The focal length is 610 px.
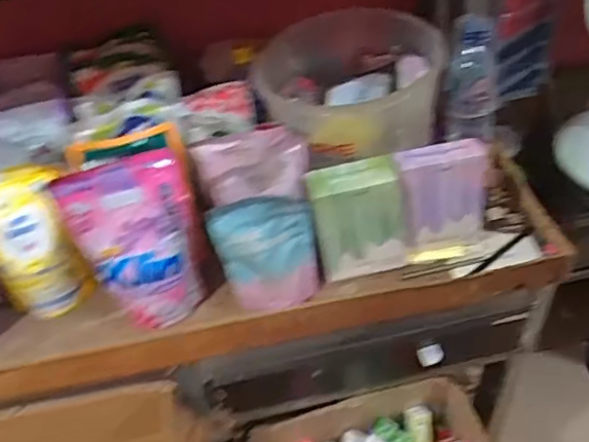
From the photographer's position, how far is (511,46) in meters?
1.055

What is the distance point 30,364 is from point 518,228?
0.665m

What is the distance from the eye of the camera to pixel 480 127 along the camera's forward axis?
1.041 meters

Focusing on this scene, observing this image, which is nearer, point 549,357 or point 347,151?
point 347,151

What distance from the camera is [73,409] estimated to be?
0.758 meters

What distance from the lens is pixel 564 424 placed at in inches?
62.36

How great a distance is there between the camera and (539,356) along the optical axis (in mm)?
1528

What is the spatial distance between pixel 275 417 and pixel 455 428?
327mm

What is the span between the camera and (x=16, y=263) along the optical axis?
79.3 centimetres

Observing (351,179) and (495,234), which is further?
(495,234)

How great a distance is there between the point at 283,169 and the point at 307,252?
111 millimetres

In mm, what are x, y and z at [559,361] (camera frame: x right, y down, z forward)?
(663, 351, 1520)

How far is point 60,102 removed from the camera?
0.859m

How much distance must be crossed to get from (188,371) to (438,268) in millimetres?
360

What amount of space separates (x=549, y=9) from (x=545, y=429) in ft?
3.719

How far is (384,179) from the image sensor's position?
735 mm

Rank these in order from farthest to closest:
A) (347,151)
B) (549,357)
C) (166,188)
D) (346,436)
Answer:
(549,357) > (346,436) > (347,151) > (166,188)

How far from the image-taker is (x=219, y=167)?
795 millimetres

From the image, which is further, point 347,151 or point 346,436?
point 346,436

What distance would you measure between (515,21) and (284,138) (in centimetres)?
49.7

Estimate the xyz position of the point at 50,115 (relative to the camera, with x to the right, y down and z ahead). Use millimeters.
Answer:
(-348, -151, 869)

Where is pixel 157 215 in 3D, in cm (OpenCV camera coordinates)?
(-16.5, -0.7, 73.4)

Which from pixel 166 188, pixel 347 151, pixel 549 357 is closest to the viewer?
pixel 166 188
